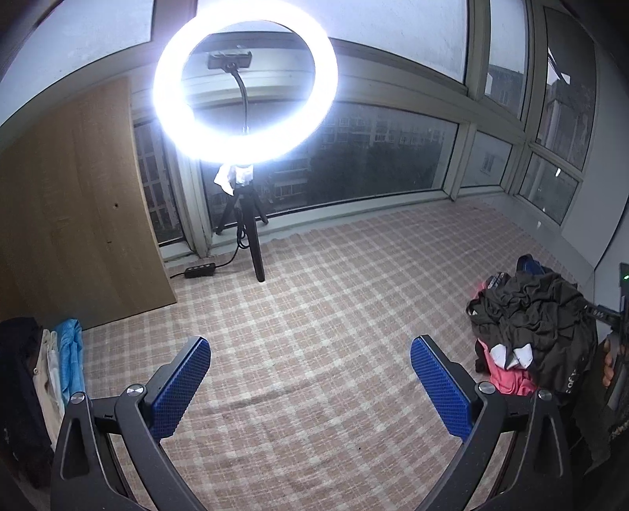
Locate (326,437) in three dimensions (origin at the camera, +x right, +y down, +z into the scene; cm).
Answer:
(2.1, 24.0, 27.6)

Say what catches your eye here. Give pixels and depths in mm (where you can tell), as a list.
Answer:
- checked sheet (315, 315): 445 mm
- lit ring light (246, 85)
- wooden board (79, 216)
- power strip (201, 270): 494 mm

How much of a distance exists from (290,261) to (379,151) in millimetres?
412

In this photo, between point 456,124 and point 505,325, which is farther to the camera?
point 456,124

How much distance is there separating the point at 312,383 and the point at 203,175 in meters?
0.447

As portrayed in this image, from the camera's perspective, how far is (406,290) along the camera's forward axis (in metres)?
0.493

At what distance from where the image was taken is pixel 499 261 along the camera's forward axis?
1.922 ft

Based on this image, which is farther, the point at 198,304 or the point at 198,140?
the point at 198,304

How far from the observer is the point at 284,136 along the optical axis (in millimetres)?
355

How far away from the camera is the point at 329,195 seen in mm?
664

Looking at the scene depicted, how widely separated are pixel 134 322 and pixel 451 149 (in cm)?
111.1

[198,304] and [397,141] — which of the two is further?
[397,141]

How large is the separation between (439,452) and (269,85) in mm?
660

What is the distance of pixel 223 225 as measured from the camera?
53.4 cm

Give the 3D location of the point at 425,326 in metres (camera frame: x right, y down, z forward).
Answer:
(0.220, 0.117, 0.422)

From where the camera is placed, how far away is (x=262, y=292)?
0.479m

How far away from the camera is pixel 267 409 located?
1.003ft

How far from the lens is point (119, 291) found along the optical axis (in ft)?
1.225
